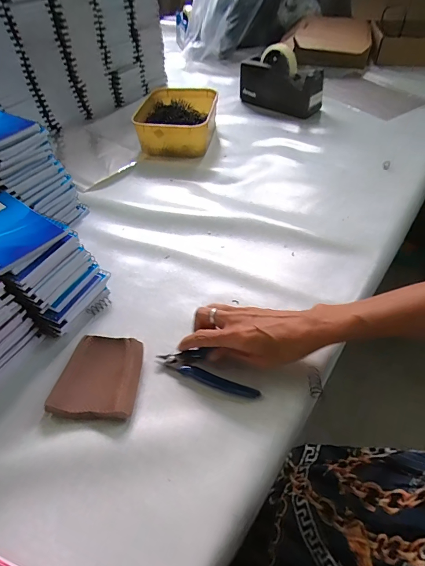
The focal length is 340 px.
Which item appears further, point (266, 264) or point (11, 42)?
point (11, 42)

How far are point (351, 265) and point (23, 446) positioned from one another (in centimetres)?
44.8

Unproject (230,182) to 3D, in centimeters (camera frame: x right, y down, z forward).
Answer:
(3.4, -19.1, 64.9)

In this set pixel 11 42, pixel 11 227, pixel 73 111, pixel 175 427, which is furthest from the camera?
pixel 73 111

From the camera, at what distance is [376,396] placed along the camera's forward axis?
139.7 cm

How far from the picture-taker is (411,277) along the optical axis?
147.1 cm

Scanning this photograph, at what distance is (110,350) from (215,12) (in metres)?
1.170

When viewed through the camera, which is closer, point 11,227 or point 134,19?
point 11,227

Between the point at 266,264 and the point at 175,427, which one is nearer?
the point at 175,427

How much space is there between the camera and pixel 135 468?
31.7 centimetres

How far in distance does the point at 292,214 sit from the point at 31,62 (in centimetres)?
64.9

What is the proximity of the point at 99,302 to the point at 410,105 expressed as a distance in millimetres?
897

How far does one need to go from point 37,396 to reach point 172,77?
44.27 inches

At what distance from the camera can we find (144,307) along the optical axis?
1.482 feet

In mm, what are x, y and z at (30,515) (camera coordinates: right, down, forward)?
(-158, 203, 297)

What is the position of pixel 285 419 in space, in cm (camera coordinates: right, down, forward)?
(7.3, 13.6, 34.0)

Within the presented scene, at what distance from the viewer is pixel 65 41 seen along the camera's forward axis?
0.762 metres

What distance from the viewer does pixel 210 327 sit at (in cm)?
37.3

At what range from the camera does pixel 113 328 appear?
0.431m

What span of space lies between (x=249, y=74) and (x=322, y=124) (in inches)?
9.16

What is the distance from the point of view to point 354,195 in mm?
599

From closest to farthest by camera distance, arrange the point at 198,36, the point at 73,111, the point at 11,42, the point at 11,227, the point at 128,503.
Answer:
the point at 128,503 → the point at 11,227 → the point at 11,42 → the point at 73,111 → the point at 198,36

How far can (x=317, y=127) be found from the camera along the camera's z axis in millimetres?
792
